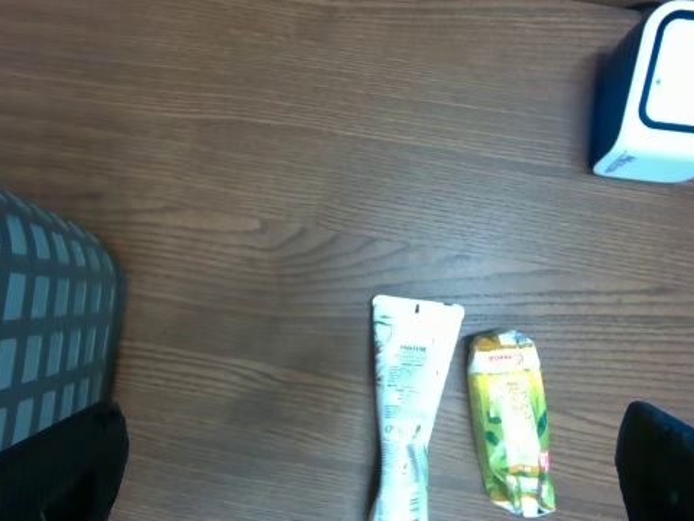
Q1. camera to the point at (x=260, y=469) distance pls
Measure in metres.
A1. ~0.402 m.

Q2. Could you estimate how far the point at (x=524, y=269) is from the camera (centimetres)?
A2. ~41.0 cm.

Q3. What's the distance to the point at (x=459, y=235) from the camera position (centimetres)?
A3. ~41.5 cm.

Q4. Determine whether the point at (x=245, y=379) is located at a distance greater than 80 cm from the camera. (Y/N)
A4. N.

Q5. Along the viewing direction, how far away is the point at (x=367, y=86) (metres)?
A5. ~0.431 m.

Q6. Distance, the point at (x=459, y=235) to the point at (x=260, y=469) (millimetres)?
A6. ~266 mm.

